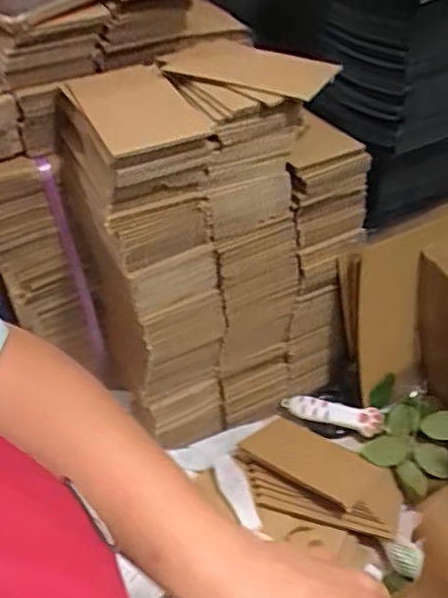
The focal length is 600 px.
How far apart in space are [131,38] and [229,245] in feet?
0.668

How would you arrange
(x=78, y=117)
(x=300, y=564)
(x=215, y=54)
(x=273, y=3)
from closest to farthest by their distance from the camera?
(x=300, y=564) < (x=78, y=117) < (x=215, y=54) < (x=273, y=3)

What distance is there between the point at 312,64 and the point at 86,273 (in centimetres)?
30.1

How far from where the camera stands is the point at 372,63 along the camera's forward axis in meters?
0.555

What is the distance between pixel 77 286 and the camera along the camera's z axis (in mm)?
644

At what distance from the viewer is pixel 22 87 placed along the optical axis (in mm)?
543

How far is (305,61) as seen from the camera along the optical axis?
0.543 meters

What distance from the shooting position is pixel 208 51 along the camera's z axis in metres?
0.570

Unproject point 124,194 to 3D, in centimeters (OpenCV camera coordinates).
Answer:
(-7.5, -7.8, 47.6)

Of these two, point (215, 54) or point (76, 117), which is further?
point (215, 54)

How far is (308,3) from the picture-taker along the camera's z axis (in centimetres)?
58.2

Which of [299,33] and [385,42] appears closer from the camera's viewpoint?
[385,42]

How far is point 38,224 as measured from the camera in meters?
0.602

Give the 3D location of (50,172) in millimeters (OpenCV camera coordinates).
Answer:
(-158, -114, 583)

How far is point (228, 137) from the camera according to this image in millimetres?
488

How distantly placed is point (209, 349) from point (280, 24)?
1.135 ft

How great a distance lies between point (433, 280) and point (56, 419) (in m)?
0.424

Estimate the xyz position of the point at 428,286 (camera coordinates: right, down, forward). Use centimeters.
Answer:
(21.9, -1.3, 62.4)

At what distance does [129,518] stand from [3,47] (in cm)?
39.9

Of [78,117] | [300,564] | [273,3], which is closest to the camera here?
[300,564]

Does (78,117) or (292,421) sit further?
(292,421)

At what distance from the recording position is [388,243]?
24.39 inches

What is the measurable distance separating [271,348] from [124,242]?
216mm
